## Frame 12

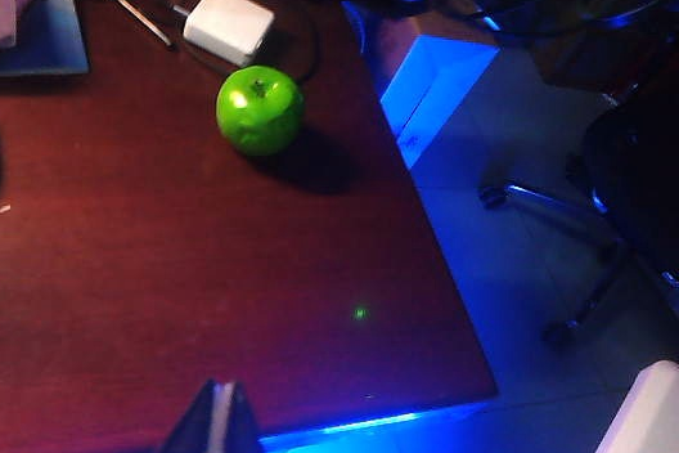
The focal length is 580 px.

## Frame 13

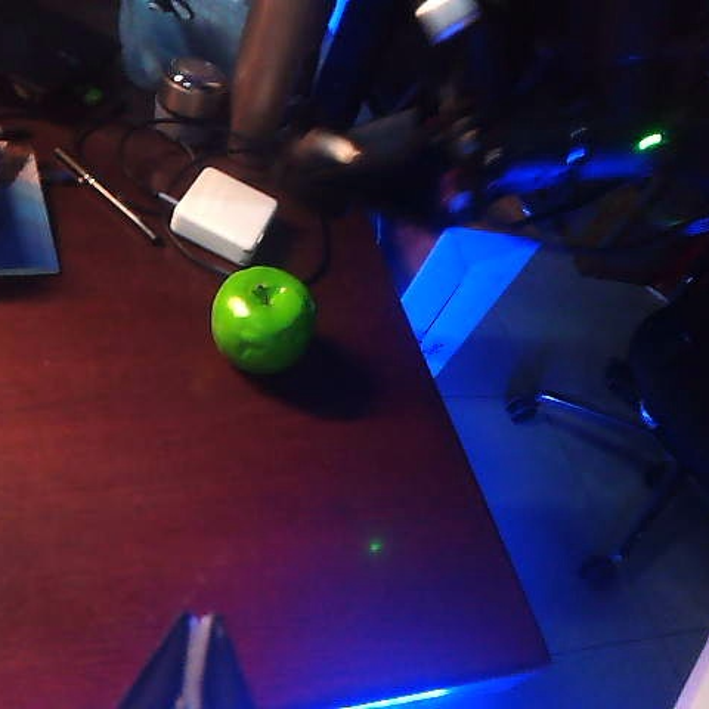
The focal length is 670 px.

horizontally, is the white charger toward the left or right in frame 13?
left
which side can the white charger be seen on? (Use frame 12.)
left
